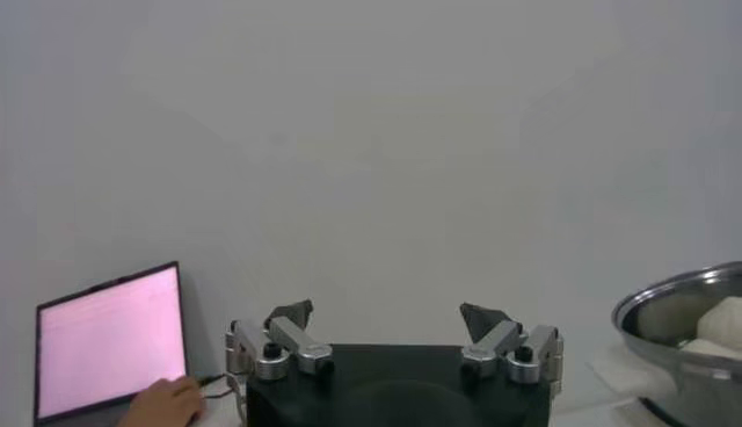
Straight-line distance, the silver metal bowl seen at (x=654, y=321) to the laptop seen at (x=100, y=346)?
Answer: 944 millimetres
